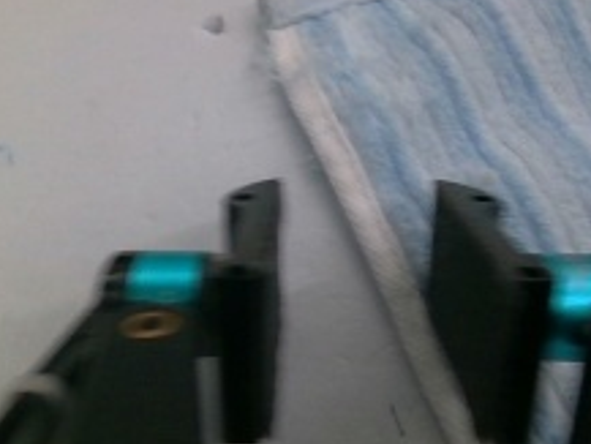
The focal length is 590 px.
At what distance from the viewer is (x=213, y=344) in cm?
7.6

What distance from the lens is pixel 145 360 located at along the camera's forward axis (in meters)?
0.064

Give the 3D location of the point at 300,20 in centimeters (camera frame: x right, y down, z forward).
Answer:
(0.1, -5.2, 15.1)

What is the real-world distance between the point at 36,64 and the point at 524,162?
116 millimetres

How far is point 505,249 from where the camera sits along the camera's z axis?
0.078m

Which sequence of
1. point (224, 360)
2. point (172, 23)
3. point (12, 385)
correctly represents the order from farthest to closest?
point (172, 23)
point (12, 385)
point (224, 360)

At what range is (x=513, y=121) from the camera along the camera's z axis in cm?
13.7

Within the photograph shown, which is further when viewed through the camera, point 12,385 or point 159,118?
point 159,118

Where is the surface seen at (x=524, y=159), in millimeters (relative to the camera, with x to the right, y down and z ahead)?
(51, -14, 131)

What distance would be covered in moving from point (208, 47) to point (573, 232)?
9.4 cm

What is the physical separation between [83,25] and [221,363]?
0.107 meters

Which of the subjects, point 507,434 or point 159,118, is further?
point 159,118

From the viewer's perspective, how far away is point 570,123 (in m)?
0.137

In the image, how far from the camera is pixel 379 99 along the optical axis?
13.8 centimetres

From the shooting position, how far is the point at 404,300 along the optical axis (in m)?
0.113

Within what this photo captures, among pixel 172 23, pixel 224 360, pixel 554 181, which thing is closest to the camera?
pixel 224 360

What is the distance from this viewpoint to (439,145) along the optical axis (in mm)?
132

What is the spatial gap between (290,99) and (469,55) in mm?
48

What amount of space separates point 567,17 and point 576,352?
115 millimetres

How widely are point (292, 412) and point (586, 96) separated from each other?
4.05 inches

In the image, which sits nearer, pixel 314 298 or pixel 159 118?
pixel 314 298

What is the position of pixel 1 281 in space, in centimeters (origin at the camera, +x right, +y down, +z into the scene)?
(-5.6, 1.1, 11.2)

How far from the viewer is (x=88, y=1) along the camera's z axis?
152mm
